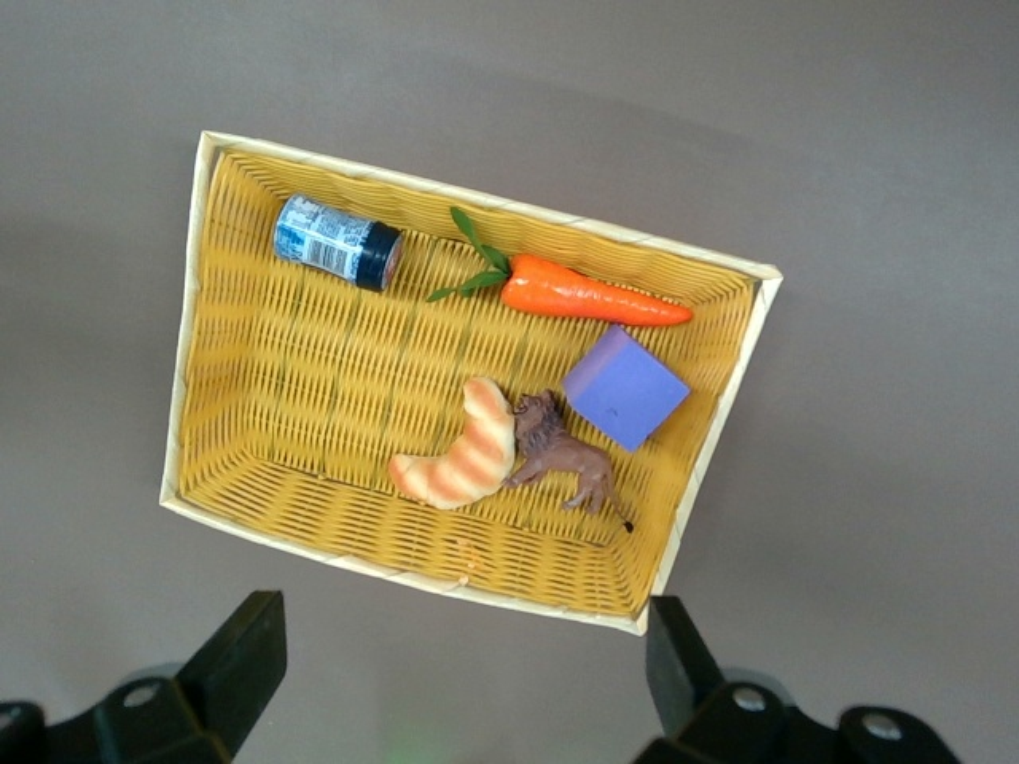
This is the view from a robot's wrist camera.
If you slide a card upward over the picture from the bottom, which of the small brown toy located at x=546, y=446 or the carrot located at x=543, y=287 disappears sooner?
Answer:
the small brown toy
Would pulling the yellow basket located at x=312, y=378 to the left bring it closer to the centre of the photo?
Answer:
no
